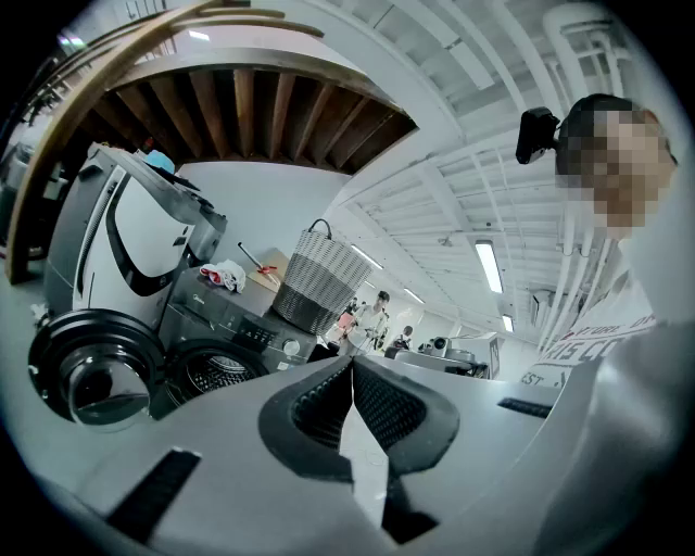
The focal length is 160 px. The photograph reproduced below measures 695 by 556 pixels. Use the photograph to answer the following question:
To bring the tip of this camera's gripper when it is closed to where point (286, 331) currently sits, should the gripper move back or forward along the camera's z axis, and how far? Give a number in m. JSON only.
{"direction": "forward", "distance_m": 0.480}

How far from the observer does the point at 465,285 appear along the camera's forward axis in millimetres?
3089

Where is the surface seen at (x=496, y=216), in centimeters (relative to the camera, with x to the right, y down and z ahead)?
(135.2, -54.2, 115.0)

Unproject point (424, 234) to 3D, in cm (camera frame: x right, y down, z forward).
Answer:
(123.7, -69.0, 252.4)

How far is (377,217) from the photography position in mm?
2949

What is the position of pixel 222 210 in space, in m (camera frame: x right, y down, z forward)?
(-1.369, -0.710, 1.442)

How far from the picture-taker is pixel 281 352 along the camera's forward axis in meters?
0.58

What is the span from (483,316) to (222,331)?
210.46 inches

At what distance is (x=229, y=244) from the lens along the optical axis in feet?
5.12

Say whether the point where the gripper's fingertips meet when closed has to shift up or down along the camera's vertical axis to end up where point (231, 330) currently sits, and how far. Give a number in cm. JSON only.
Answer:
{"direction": "down", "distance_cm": 14.1}

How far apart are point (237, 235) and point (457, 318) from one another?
6204 millimetres

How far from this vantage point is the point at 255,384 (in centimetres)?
6.7

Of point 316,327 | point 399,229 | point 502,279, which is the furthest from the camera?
point 399,229

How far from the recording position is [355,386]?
99 mm

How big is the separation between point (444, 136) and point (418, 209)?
50.90 inches

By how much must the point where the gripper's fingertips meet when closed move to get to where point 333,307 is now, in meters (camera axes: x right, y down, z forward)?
(-0.075, 0.091, 0.615)

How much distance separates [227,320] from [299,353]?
0.30 meters

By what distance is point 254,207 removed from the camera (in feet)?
5.32

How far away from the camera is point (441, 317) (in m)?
5.27

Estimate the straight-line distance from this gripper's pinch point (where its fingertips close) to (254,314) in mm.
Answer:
551

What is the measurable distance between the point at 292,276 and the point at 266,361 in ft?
1.23

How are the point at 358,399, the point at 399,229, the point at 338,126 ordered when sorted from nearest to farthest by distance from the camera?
the point at 358,399 < the point at 338,126 < the point at 399,229

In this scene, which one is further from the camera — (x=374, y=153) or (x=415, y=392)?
(x=374, y=153)

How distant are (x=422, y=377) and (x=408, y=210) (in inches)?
100.51

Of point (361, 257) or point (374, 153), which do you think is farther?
point (374, 153)

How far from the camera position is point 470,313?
13.455 feet

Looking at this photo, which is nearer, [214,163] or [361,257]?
[361,257]
